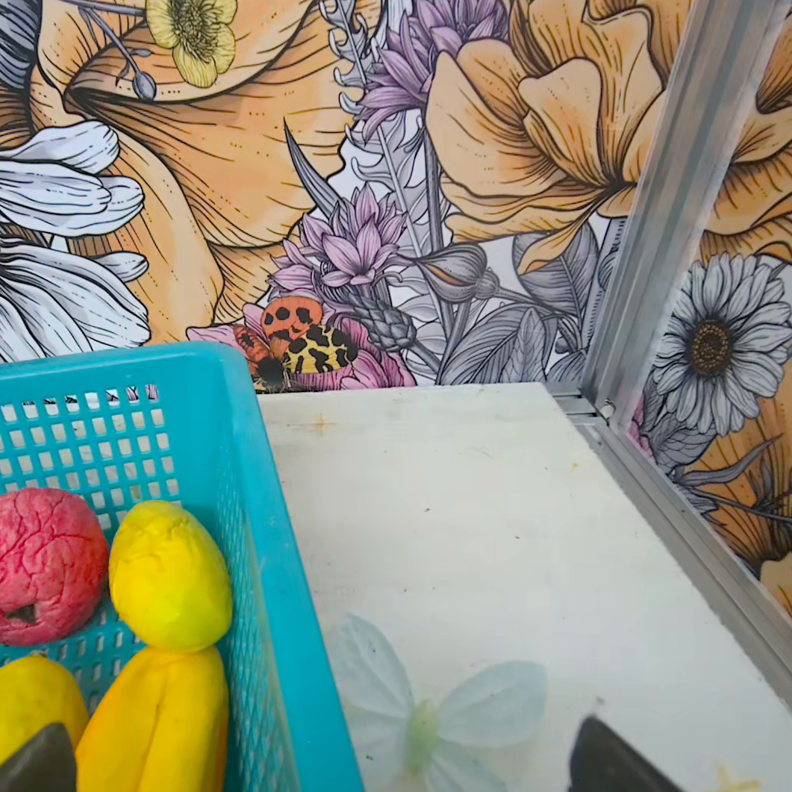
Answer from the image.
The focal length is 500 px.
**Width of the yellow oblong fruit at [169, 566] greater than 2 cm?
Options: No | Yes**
Yes

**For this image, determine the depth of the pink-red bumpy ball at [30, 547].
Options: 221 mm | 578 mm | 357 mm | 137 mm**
221 mm

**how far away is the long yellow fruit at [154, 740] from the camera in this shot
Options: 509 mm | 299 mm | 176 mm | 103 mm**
176 mm

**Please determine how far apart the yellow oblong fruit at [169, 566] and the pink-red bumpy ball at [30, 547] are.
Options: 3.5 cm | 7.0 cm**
7.0 cm

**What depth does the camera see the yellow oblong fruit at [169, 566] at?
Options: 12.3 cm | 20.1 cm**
20.1 cm

